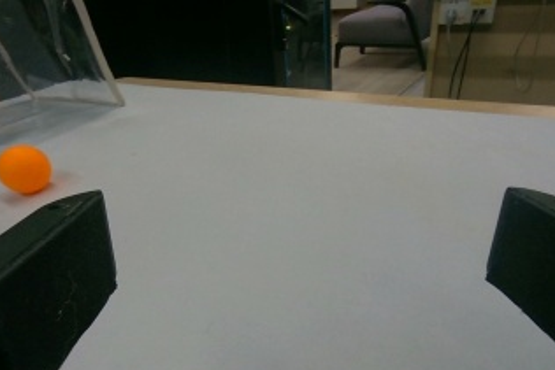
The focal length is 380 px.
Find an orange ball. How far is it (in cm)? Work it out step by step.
Pixel: (21, 165)
Opposite edges: (23, 146), (23, 193)
Apparent span = 193 - 146 = 47 px
Actual span: about 3.9 cm
Distance from the camera = focal length * actual span / apparent span = 380 * 3.9 / 47 = 31.5 cm
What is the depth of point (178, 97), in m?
0.540
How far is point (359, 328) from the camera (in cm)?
16.5
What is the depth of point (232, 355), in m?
0.162
